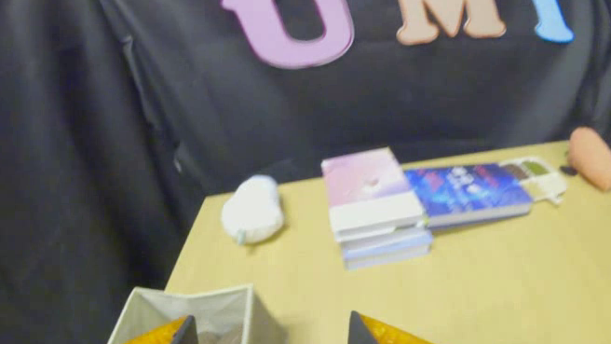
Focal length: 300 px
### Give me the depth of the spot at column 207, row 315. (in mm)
363 mm

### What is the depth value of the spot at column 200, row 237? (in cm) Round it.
73 cm

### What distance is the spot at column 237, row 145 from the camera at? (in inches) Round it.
36 in

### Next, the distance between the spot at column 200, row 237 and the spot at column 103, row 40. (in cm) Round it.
70 cm

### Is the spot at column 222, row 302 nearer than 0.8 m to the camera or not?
yep

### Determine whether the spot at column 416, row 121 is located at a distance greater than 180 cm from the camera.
nope

